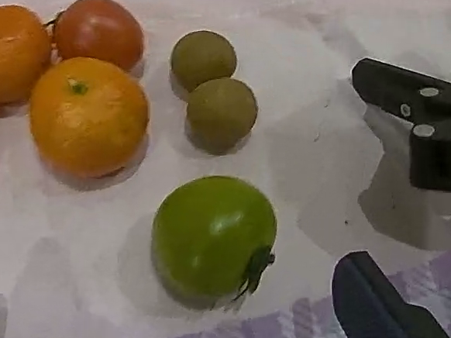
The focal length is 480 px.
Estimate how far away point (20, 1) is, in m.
0.226
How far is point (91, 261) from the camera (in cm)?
16.4
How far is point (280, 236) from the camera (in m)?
0.174
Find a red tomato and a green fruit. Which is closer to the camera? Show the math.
Red tomato: pixel (100, 29), depth ≈ 18.3 cm
Green fruit: pixel (216, 229), depth ≈ 13.9 cm
Compare the depths: 13.9 < 18.3
Closer to the camera: green fruit
